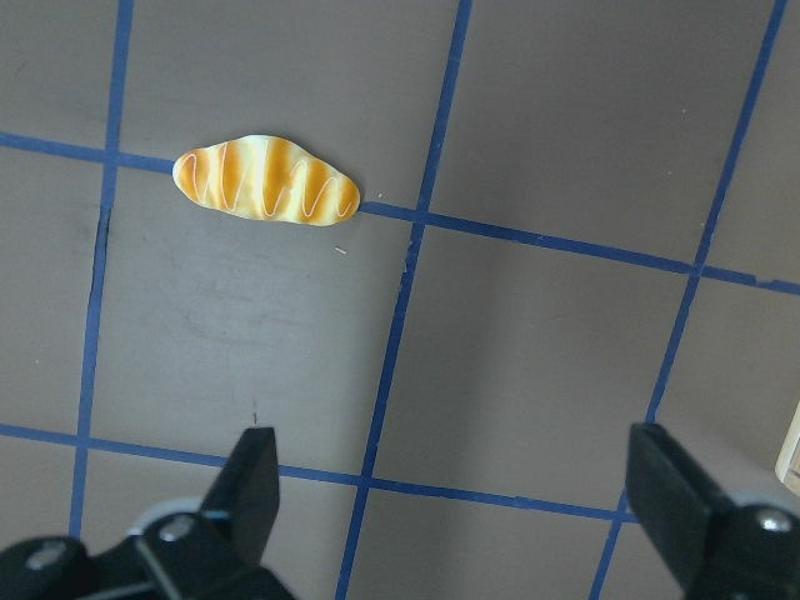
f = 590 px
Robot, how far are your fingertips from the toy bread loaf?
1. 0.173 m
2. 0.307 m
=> 2.
